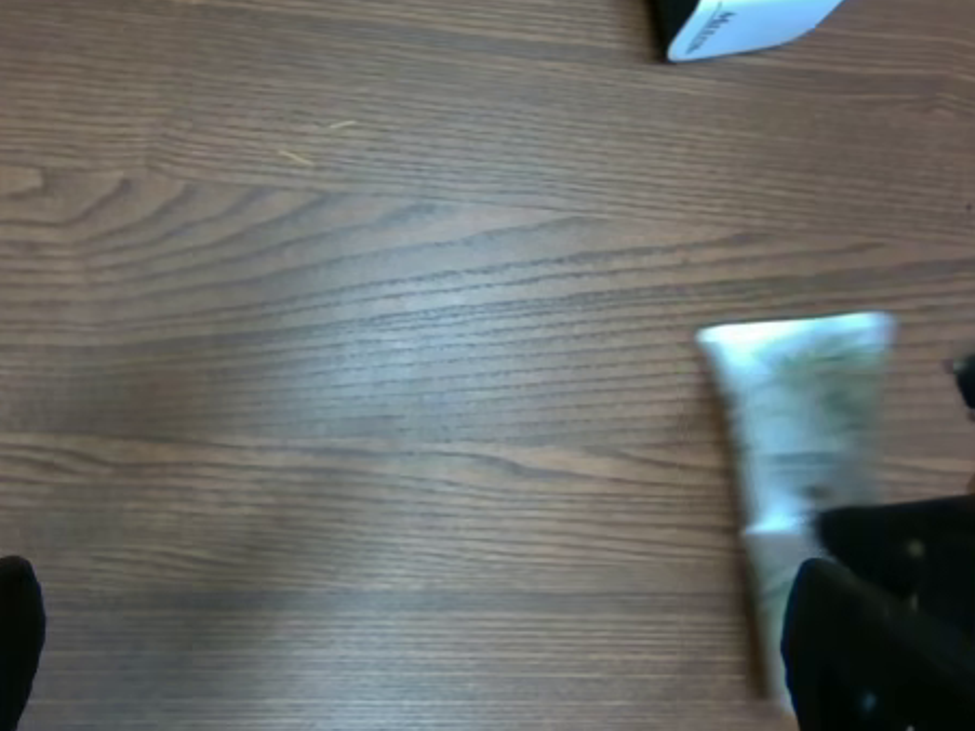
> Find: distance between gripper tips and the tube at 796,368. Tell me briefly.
35.8 centimetres away.
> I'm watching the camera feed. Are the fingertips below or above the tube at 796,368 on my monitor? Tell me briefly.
The fingertips appear below the tube at 796,368 in the photo.
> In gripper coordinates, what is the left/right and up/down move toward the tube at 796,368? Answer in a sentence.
The gripper should go 21.4 centimetres right and 10.4 centimetres down.
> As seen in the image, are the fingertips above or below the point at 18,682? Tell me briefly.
The fingertips appear above the point at 18,682 in the image.
